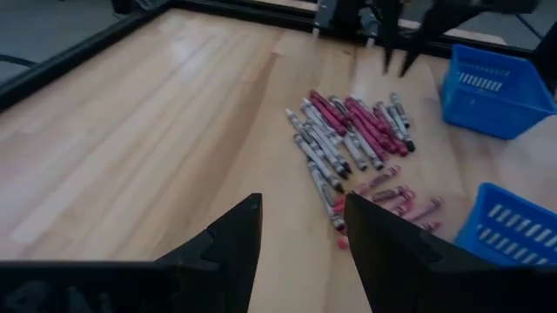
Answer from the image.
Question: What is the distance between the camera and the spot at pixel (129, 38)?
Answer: 18.7 in

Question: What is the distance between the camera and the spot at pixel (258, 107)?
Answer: 14.5 in

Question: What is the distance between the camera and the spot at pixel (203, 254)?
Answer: 2.4 in

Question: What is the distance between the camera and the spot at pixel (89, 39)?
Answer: 16.6 in

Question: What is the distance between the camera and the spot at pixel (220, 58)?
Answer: 17.8 in

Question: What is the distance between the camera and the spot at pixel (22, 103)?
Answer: 13.0 in

